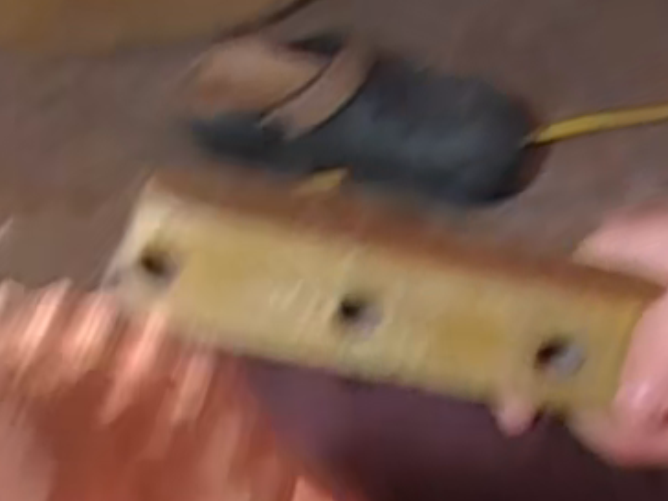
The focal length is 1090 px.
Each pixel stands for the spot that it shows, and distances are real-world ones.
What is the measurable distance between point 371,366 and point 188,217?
0.231 ft

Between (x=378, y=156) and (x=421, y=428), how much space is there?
1.078ft

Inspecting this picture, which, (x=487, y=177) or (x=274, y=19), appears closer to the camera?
(x=487, y=177)

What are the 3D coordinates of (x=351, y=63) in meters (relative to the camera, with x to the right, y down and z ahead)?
(0.010, -0.109, 0.628)

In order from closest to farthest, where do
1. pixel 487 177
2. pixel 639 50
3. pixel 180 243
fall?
pixel 180 243 < pixel 487 177 < pixel 639 50

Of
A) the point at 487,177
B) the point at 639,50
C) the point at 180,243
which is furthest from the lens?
the point at 639,50

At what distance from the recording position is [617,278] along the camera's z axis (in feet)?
1.05

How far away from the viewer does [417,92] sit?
2.089 feet

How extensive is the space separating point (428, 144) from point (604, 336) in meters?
0.34

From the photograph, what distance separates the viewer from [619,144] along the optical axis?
68.9 centimetres

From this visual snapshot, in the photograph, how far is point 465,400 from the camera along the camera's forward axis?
326 millimetres

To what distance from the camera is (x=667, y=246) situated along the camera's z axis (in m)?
0.32

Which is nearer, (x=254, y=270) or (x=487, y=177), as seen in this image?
(x=254, y=270)

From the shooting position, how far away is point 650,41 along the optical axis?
74.9cm

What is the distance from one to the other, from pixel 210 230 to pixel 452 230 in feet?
1.26

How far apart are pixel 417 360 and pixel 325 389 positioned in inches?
1.12

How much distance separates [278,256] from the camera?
30.5cm

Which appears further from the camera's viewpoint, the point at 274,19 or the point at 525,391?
the point at 274,19

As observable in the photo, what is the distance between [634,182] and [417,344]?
0.40m

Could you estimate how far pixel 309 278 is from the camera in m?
0.31

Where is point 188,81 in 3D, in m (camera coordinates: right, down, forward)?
(-0.092, -0.106, 0.677)

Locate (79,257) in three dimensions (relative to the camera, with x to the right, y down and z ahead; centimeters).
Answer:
(-14.4, 0.4, 61.2)

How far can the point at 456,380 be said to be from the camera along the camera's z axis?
32.4 centimetres
